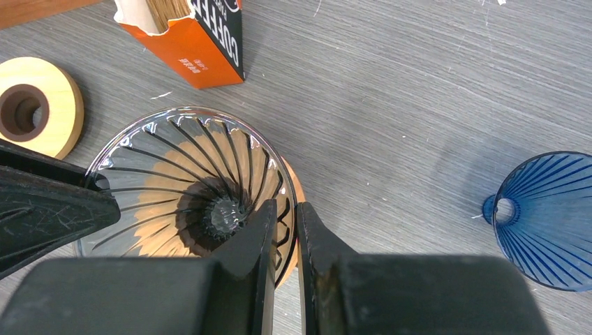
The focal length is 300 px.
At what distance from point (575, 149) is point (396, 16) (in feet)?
0.686

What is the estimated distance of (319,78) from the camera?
0.305 meters

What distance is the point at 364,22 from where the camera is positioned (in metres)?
0.303

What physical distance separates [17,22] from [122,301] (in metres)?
0.467

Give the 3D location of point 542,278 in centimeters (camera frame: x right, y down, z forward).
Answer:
(17.4, 7.4, 20.8)

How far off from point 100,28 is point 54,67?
66 mm

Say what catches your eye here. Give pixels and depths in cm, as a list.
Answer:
- blue dripper [551, 216]: 24.3 cm

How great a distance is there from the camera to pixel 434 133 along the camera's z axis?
291 millimetres

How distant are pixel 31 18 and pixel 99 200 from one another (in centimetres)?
34.2

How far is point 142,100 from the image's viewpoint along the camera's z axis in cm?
32.4

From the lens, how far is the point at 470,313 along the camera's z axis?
3.0 cm

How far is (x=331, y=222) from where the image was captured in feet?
0.975

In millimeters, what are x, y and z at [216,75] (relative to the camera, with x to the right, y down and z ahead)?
(-71, -89, 279)

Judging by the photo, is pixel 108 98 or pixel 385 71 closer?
pixel 385 71

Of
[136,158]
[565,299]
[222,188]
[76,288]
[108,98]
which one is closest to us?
[76,288]

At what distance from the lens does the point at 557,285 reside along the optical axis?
0.668 ft

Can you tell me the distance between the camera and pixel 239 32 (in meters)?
0.309
